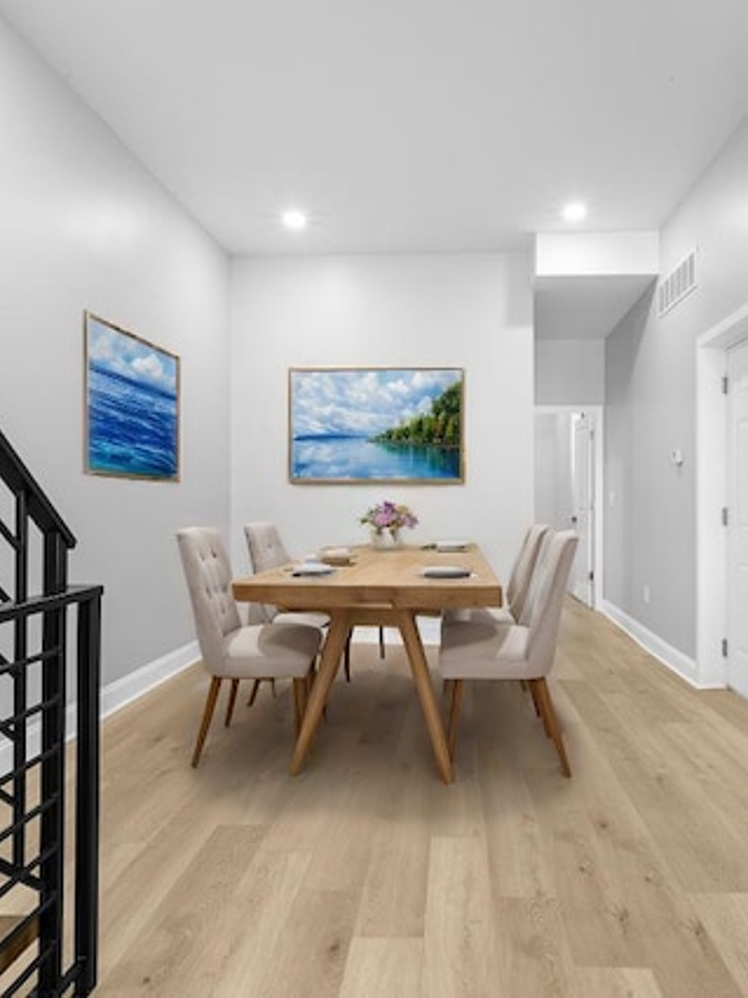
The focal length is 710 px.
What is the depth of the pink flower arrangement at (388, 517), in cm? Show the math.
Opposite edges: (358, 520), (418, 518)
Physical span: about 36.6 cm
Span in pixels = sqrt((418 - 358)^2 + (520 - 518)^2) = 60 px
Depth = focal length * physical span / span in pixels = 710 * 36.6 / 60 = 433.1 cm
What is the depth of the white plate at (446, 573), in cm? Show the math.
Opposite edges: (422, 572), (470, 572)
Physical span: about 18.9 cm
Span in pixels = 470 - 422 = 48 px
Depth = focal length * physical span / span in pixels = 710 * 18.9 / 48 = 279.6 cm
